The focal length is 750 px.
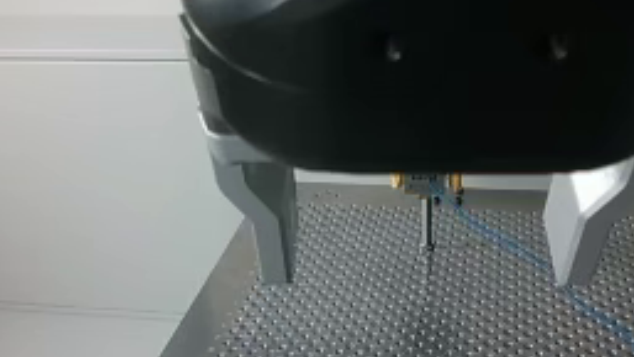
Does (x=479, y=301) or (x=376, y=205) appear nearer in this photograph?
(x=479, y=301)

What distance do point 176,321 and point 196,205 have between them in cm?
36.0

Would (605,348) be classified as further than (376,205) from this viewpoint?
No

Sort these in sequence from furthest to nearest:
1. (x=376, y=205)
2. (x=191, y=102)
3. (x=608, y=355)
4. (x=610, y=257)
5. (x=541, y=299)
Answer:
1. (x=191, y=102)
2. (x=376, y=205)
3. (x=610, y=257)
4. (x=541, y=299)
5. (x=608, y=355)

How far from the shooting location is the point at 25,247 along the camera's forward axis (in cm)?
192.7

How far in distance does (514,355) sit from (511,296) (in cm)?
10.1

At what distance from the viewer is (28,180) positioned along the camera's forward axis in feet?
5.985

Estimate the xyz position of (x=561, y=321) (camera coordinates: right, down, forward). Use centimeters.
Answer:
(25.7, 15.0, 76.6)

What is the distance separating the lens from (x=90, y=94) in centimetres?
167.3

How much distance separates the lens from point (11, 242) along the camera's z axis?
193.3 centimetres

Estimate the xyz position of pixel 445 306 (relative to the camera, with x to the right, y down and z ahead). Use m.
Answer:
(0.140, 0.140, 0.804)

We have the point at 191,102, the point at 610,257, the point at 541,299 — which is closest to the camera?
the point at 541,299

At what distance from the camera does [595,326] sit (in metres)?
0.753

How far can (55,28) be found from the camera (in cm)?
178.1

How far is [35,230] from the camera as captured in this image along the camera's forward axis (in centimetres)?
189.3

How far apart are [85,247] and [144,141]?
36.6cm

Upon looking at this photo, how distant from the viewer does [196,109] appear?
1.631 metres

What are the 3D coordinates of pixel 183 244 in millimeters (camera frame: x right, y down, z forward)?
(-318, 160, 1813)

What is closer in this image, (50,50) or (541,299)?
(541,299)

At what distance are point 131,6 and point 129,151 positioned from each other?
34.2cm

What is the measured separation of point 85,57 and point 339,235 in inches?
35.75

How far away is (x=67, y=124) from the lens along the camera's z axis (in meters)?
1.721

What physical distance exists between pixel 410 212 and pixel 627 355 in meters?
0.359
